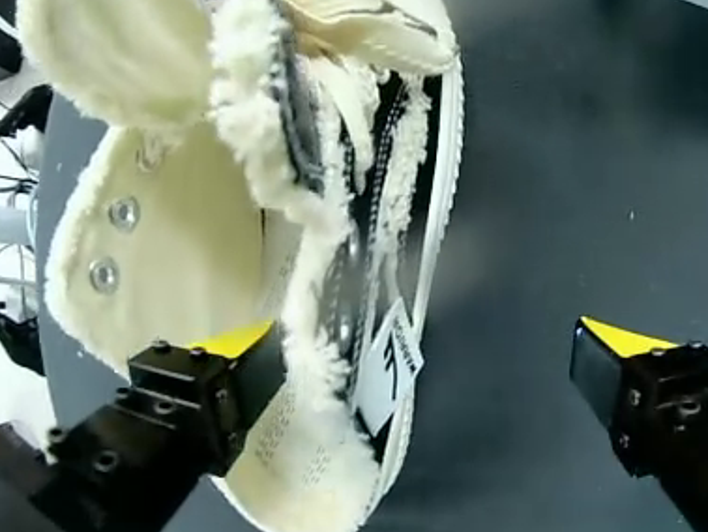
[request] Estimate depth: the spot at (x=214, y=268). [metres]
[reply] 0.142 metres
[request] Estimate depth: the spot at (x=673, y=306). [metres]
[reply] 0.141 metres
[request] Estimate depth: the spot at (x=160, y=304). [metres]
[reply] 0.119 metres
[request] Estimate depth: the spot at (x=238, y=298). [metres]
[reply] 0.157 metres
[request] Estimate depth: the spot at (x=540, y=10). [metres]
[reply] 0.144 metres
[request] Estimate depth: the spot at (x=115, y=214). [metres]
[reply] 0.098 metres
